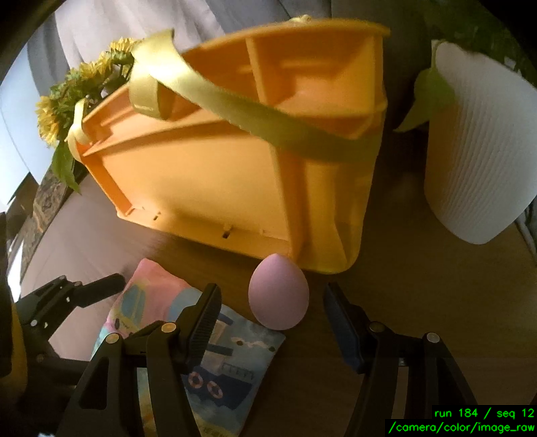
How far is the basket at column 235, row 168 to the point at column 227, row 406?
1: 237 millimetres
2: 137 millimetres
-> 2: 137 millimetres
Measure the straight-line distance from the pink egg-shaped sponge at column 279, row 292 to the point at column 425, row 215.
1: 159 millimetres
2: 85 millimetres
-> 1: 159 millimetres
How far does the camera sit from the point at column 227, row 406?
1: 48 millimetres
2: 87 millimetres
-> 2: 87 millimetres
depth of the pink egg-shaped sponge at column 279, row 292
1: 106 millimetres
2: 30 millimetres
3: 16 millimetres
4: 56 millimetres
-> 1: 106 millimetres
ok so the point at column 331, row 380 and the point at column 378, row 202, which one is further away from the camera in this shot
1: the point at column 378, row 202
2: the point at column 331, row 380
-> 1: the point at column 378, row 202
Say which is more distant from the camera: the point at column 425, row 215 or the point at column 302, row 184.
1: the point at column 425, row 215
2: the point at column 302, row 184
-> 1: the point at column 425, row 215
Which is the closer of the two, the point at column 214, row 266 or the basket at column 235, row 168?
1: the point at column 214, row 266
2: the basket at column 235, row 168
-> 2: the basket at column 235, row 168
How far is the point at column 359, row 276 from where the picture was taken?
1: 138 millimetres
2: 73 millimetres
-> 1: 138 millimetres
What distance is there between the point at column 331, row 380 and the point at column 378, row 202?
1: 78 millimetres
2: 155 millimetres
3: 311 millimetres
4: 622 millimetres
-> 2: 155 millimetres
